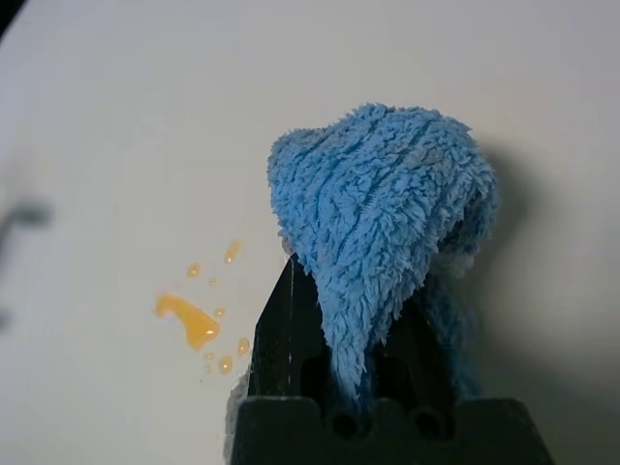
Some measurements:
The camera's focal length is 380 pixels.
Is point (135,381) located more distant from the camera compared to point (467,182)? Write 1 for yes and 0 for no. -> 1
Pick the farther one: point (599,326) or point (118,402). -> Point (118,402)
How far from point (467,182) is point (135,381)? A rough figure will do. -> 203 millimetres
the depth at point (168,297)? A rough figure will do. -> 221 millimetres
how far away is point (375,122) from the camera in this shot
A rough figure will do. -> 104 millimetres
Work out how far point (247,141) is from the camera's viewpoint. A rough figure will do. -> 232 millimetres
